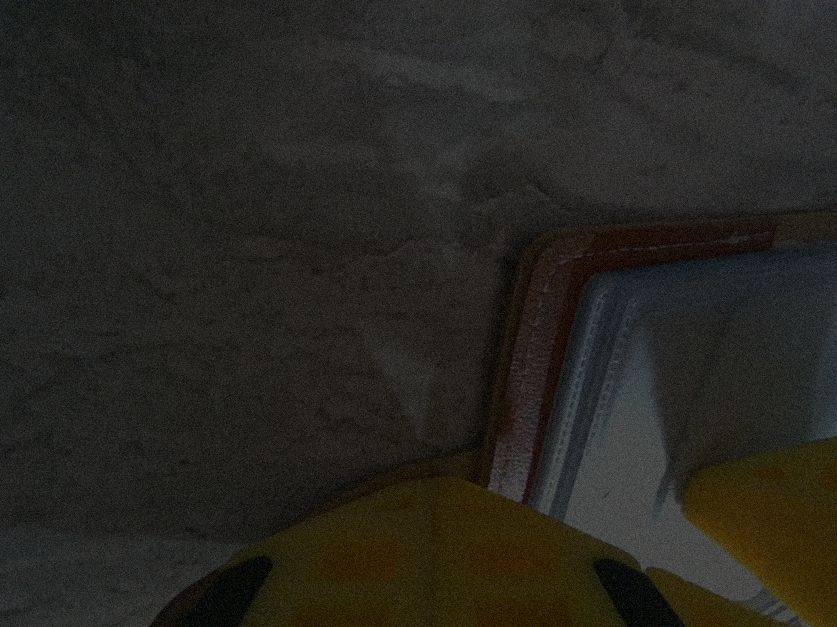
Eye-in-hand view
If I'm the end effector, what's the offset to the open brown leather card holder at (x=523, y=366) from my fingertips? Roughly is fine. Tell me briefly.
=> Should be 14 millimeters right, 29 millimeters up and 2 millimeters forward.
